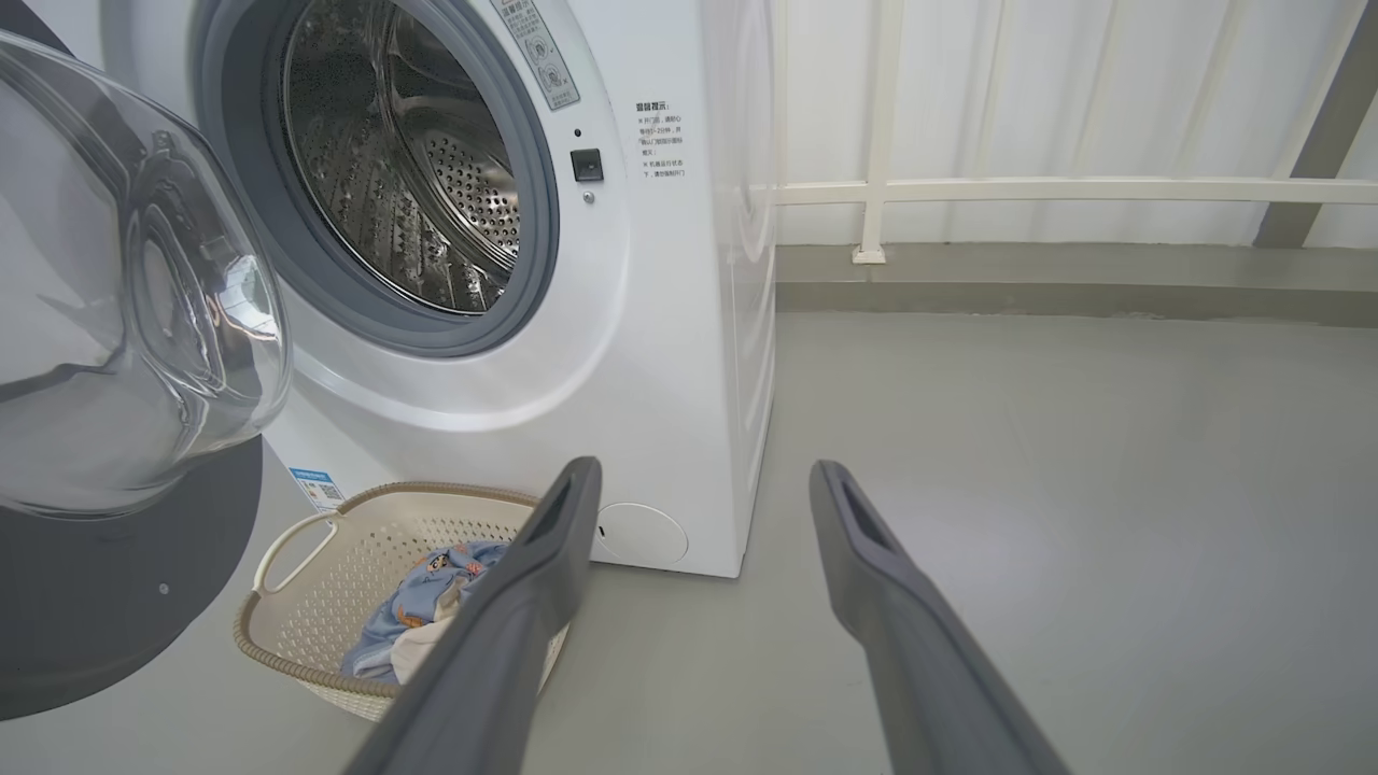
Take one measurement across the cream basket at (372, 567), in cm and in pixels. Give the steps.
Actual size: about 21.9 cm
Endpoints: (292, 676), (436, 483)
Size in pixels = sqrt((436 - 292)^2 + (676 - 483)^2) = 241 px
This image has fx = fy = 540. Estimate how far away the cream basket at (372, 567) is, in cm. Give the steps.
Distance from the camera = focal length * actual size / size in pixels = 540 * 21.9 / 241 = 49.1 cm
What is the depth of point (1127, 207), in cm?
108.2
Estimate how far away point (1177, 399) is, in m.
0.78
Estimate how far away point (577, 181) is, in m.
0.38
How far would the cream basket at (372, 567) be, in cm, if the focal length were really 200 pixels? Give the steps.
Distance from the camera = focal length * actual size / size in pixels = 200 * 21.9 / 241 = 18.2 cm
